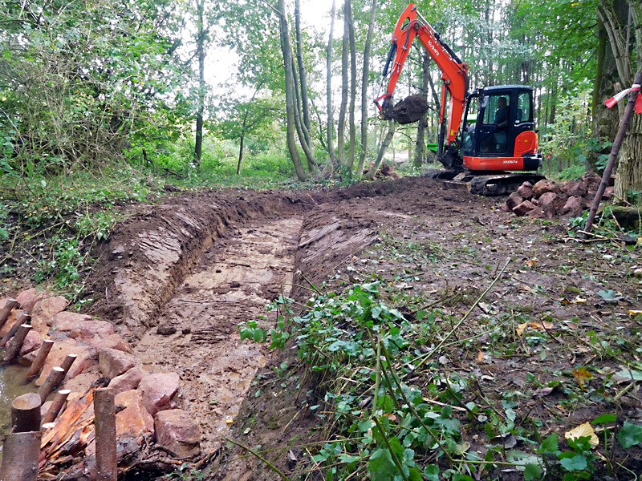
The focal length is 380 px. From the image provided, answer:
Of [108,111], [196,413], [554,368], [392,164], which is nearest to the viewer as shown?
[554,368]

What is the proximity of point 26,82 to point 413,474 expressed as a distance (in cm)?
742

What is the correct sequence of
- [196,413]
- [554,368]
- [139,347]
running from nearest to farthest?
1. [554,368]
2. [196,413]
3. [139,347]

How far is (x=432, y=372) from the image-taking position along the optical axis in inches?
83.7

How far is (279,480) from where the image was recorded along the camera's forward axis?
197 centimetres

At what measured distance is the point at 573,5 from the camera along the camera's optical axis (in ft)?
24.6

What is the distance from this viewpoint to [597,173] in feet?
21.2

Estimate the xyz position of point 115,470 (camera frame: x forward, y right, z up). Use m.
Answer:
(2.31, -1.25, -1.40)

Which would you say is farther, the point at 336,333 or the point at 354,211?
the point at 354,211

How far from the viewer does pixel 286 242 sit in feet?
26.7

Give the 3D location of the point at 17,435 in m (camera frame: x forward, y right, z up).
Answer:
(2.17, -1.73, -1.11)

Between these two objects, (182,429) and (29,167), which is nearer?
(182,429)

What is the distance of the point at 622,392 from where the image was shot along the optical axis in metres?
1.64

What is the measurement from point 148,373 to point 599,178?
6826 millimetres

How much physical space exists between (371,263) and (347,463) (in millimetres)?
2584

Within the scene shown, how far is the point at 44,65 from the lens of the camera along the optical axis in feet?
19.5

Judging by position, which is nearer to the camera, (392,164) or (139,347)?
(139,347)

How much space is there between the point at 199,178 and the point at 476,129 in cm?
843

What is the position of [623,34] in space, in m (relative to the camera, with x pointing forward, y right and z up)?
(4.79, 3.81, 2.59)

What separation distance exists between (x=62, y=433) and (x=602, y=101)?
867 cm

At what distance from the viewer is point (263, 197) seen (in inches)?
418

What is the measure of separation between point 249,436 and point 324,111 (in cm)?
2211

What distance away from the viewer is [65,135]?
6.19 m
